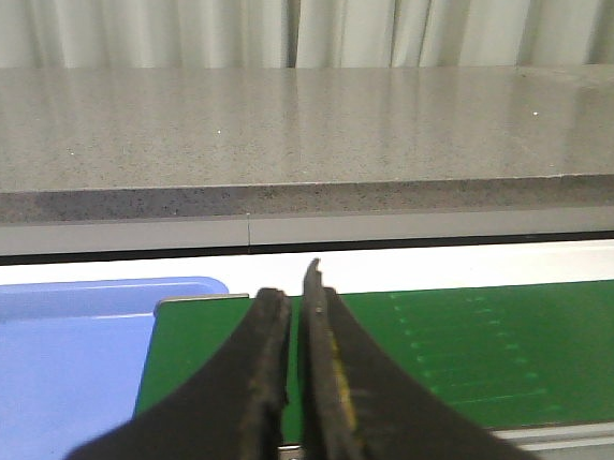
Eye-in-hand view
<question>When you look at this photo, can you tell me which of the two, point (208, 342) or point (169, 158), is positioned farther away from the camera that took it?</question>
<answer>point (169, 158)</answer>
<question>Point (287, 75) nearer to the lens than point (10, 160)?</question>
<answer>no</answer>
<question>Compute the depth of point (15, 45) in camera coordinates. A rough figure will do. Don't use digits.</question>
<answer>forty-three inches</answer>
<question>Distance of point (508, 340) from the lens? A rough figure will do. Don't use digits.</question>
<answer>sixteen inches</answer>
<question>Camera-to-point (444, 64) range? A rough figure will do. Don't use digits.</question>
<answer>forty-seven inches</answer>
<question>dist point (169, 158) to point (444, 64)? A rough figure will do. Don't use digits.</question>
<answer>thirty inches</answer>
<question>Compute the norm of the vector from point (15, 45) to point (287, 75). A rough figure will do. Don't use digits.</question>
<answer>twenty-two inches</answer>
